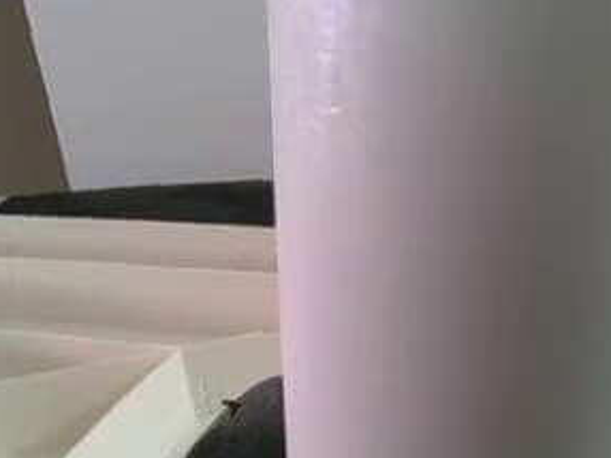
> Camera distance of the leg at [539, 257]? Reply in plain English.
Estimated at 53 mm.
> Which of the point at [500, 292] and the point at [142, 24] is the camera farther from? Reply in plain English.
The point at [142, 24] is the more distant one.
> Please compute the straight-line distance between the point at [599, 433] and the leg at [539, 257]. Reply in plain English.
Just about 12 mm.
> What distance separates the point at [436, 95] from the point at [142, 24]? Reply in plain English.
They're about 528 mm apart.
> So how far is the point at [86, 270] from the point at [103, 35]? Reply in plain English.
~248 mm
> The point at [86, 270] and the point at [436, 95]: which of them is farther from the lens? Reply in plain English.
Farther: the point at [86, 270]
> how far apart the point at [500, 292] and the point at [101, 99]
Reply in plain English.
The distance is about 549 mm.
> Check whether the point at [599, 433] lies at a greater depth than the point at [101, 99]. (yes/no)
no
